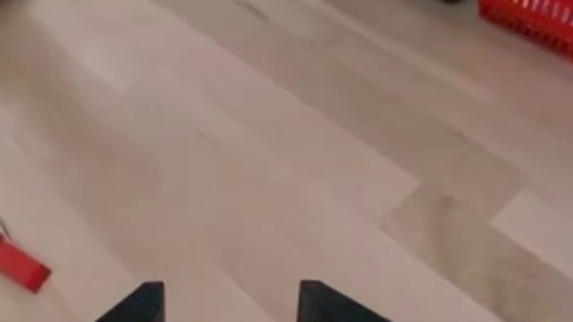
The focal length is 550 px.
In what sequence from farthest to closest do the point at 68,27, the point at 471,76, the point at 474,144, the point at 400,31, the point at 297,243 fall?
the point at 68,27 > the point at 400,31 > the point at 471,76 > the point at 474,144 > the point at 297,243

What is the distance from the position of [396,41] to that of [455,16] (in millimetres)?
53

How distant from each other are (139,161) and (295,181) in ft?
0.410

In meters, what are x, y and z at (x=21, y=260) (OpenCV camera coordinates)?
(-0.194, 0.072, 0.370)

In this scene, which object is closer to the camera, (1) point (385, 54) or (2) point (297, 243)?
(2) point (297, 243)

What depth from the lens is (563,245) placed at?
1.191 ft

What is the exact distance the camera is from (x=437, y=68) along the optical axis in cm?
45.7

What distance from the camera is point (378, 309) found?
1.127 feet

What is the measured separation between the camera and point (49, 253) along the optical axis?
378 mm

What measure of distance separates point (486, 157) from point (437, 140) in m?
0.033

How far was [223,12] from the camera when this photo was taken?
518 mm

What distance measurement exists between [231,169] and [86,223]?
11.7cm

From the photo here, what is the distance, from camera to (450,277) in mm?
354

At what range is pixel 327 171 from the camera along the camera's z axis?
0.407 m

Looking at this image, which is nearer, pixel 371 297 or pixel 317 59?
pixel 371 297

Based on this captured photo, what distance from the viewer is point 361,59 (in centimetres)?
46.9

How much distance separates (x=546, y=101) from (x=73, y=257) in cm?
35.6

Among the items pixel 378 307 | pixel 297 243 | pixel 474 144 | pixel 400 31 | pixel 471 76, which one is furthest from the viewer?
pixel 400 31

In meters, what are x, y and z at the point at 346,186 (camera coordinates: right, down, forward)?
(0.040, 0.018, 0.398)

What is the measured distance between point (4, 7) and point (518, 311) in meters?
0.548

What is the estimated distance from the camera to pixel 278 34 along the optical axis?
0.495 m

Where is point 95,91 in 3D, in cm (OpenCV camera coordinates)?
(-17.0, -6.2, 47.2)

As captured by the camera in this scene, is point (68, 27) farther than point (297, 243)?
Yes
